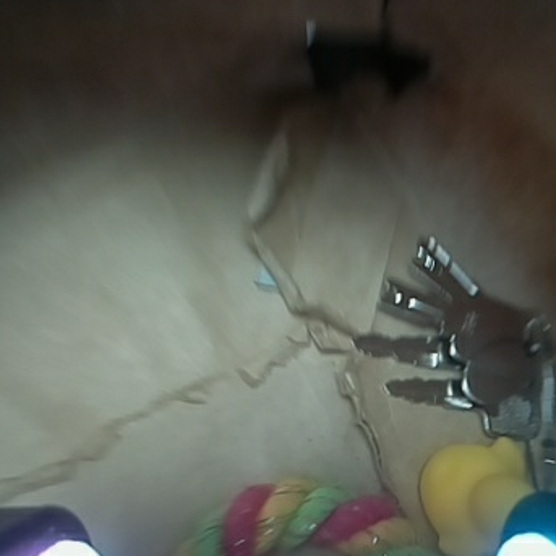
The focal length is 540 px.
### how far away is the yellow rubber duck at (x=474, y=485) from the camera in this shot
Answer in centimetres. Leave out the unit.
14.7

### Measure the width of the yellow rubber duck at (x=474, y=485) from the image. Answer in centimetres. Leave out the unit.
2.9

